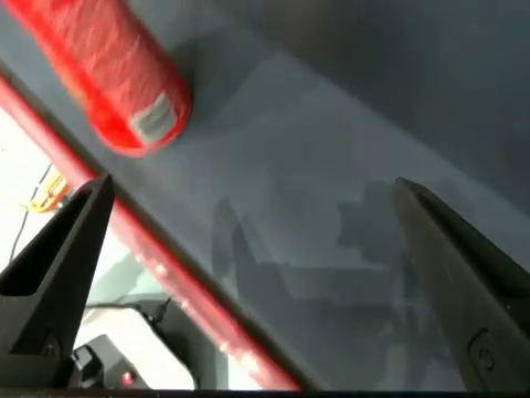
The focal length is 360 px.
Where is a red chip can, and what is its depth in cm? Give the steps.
Location: (114, 66)
Edges: (66, 85), (145, 28)
Span in the image = sqrt((145 - 66)^2 + (85 - 28)^2) = 97 px
Physical span: about 4.9 cm
Depth = focal length * physical span / span in the image = 360 * 4.9 / 97 = 18.2 cm
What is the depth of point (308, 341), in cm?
19.8
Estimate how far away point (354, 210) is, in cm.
21.8
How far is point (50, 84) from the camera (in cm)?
27.7
